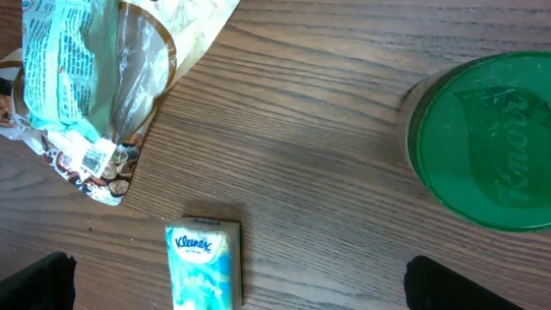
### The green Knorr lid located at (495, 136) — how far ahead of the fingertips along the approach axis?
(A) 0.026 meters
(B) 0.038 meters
B

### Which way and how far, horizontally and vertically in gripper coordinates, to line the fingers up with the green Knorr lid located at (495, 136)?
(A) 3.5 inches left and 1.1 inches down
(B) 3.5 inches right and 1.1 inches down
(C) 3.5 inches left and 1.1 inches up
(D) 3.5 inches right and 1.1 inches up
D

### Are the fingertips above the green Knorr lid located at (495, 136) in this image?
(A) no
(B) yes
A

